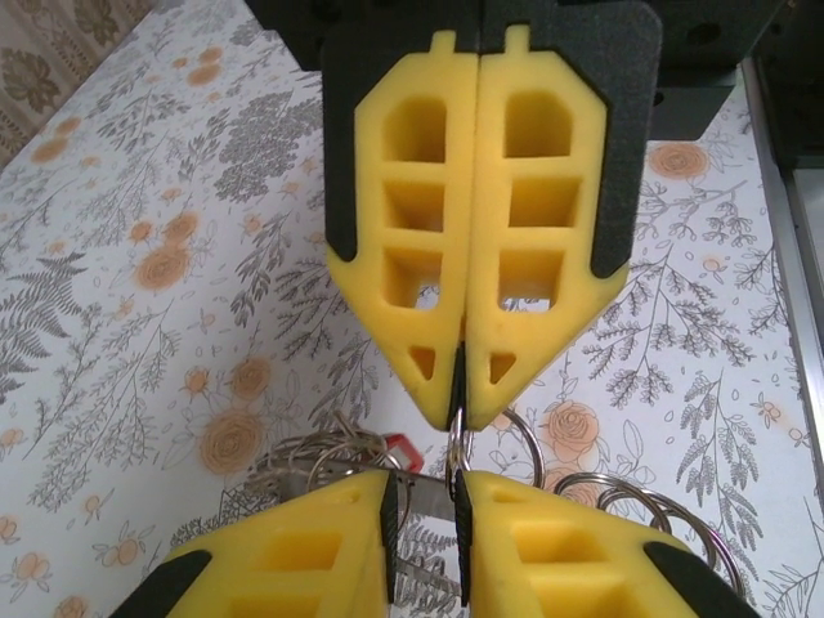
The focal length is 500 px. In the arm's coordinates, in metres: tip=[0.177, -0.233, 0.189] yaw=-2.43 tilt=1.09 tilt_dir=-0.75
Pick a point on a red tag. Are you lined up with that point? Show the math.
Red tag: pixel (399, 444)
Where the gripper would land if it went straight down: (499, 598)
Offset right in the picture ≈ -0.047 m
Offset up in the picture ≈ 0.076 m
Picture right, in the arm's axes = (cos(yaw), sin(yaw)) = (cos(-2.43), sin(-2.43)) = (-0.757, -0.653)
Picture up, in the arm's axes = (-sin(yaw), cos(yaw)) = (0.653, -0.757)
Move = offset right · picture right + offset up · picture up = -0.047 · (-0.757, -0.653) + 0.076 · (0.653, -0.757) = (0.085, -0.027) m
New position = tip + move = (0.177, -0.233) + (0.085, -0.027) = (0.262, -0.260) m
Length of the move = √(0.085² + (-0.027)²) = 0.089 m
Lined up (within 0.02 m)? 0.089 ≥ 0.02, so no
